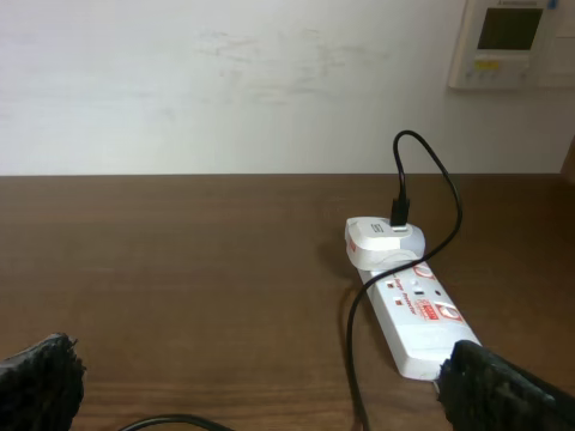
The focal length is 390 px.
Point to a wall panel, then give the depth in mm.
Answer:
(509, 43), 566 mm

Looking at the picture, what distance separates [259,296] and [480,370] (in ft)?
0.987

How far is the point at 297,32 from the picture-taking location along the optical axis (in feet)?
1.764

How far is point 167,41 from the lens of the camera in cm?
52.0

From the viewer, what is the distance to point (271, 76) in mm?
562

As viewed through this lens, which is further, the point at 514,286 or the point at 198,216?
the point at 198,216

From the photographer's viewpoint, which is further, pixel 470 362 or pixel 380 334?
pixel 380 334

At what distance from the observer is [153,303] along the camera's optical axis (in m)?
0.354

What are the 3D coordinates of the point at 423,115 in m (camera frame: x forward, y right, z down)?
(0.618, 0.211, -0.156)

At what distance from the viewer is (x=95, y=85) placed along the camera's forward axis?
0.534 metres

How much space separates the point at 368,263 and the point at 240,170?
31.9cm

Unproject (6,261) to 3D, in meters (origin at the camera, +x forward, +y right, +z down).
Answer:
(0.394, -0.299, 0.049)

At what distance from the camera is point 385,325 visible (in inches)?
13.09

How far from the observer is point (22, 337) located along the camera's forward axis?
0.309m

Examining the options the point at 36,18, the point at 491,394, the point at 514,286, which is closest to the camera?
the point at 491,394

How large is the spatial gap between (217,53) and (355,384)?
0.455m

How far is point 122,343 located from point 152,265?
0.351ft

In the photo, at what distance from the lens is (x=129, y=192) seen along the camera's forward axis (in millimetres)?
553
